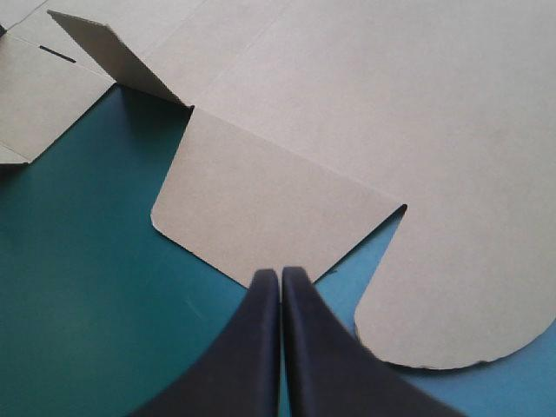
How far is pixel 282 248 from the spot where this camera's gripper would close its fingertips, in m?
0.159

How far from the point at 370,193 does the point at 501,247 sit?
0.277 ft

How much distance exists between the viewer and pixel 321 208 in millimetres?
291

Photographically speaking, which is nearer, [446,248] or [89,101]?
[446,248]

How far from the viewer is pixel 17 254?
303mm

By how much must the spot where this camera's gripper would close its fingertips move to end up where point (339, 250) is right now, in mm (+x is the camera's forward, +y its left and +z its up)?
(153, -40, -9)

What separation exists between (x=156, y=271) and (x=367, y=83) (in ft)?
0.708

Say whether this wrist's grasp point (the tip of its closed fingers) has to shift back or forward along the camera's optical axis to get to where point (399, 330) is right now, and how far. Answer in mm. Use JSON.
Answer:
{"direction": "forward", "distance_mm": 123}

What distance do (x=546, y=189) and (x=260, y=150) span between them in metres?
0.193

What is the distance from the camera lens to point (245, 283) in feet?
0.884

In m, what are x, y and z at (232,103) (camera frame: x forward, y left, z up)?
(0.355, 0.035, 0.069)

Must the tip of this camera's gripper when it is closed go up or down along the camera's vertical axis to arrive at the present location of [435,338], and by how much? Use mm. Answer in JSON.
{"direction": "down", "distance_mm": 52}

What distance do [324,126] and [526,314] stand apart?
179mm

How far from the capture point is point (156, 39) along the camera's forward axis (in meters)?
0.412

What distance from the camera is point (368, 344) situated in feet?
0.791

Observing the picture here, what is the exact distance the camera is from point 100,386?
0.248m

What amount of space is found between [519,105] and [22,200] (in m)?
0.376

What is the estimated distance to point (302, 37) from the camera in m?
0.388

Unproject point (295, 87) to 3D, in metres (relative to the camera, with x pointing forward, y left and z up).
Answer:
(0.355, -0.018, 0.083)

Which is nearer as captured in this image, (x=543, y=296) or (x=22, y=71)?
(x=543, y=296)

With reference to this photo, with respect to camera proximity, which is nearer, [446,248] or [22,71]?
[446,248]

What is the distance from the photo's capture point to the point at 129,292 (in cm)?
27.7

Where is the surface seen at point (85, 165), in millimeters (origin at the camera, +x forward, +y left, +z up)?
(339, 148, 17)

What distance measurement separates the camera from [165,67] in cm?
38.9

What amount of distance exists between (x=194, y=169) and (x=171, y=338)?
122 millimetres
